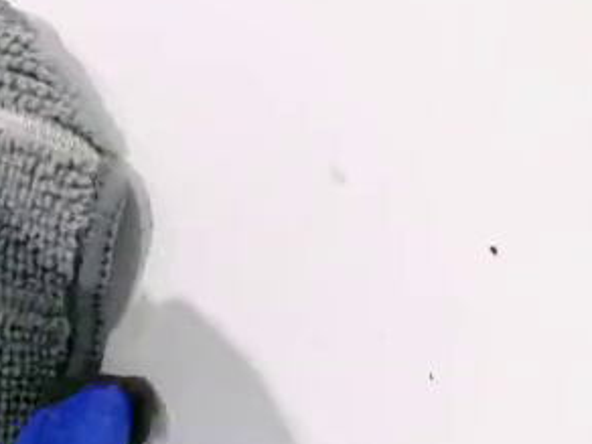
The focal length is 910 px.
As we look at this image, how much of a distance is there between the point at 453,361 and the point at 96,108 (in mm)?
59

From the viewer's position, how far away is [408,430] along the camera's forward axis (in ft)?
0.38

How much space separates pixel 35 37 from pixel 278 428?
0.211 feet

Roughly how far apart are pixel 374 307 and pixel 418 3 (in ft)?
0.12

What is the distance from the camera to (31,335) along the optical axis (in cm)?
13.7

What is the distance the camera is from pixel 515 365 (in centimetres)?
10.9

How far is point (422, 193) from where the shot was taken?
0.366 feet

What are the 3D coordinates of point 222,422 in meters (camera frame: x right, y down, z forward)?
(-0.010, 0.028, 0.126)

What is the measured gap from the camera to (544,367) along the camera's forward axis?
0.11 m

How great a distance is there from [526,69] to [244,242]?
0.131 ft

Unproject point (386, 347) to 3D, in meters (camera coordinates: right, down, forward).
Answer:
(0.011, 0.016, 0.115)

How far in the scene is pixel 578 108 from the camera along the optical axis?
104mm

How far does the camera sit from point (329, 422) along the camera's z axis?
11.9cm

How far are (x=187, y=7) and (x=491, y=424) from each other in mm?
65

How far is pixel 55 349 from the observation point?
5.35 inches

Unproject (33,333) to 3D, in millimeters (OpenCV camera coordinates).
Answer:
(-40, 17, 137)

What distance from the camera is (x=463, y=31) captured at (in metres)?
0.11
